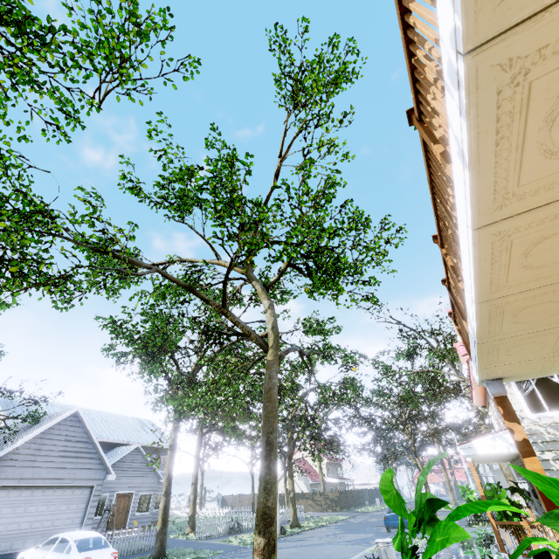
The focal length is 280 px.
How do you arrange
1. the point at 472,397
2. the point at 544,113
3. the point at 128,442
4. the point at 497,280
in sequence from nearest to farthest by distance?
the point at 544,113
the point at 497,280
the point at 472,397
the point at 128,442

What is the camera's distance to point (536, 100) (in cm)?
112

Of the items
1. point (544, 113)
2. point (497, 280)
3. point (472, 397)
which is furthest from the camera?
point (472, 397)

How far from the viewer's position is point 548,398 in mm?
12375

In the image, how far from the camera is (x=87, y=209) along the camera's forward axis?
593 centimetres

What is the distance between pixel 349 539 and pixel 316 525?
333 inches

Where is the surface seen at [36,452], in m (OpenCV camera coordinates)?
(-12.52, 8.88, 14.38)

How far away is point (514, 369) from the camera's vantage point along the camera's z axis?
383cm

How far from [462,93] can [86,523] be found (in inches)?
896

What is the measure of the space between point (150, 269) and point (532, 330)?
907 cm

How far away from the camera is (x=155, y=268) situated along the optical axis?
29.5 feet

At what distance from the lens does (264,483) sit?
6.64m

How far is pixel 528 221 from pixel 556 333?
83.7 inches

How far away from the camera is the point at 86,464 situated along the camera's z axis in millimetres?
16047

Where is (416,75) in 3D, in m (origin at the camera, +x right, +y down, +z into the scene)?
(0.94, -1.40, 1.92)

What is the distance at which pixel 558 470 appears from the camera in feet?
29.2

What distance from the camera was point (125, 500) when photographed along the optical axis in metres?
21.7

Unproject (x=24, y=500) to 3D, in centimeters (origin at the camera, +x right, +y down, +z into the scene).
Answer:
(-1235, 1066, 1352)

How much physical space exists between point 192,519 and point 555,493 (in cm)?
2653

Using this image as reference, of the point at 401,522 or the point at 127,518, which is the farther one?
the point at 127,518

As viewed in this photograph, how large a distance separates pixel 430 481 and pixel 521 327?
4000 inches

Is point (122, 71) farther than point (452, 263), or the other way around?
point (122, 71)

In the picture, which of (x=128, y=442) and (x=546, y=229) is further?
(x=128, y=442)
